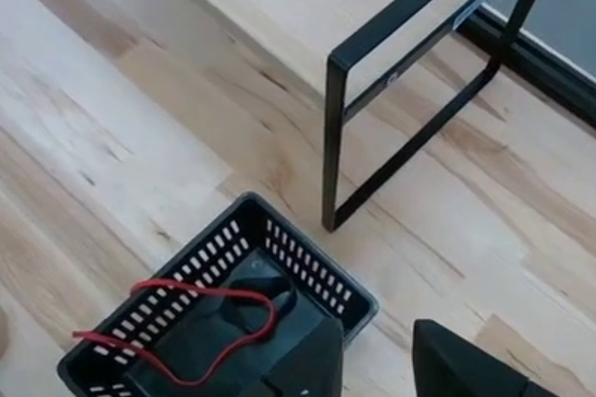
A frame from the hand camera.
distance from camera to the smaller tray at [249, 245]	13.5 in
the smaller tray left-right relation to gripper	left
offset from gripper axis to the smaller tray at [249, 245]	left 2.7 in and down 2.3 in
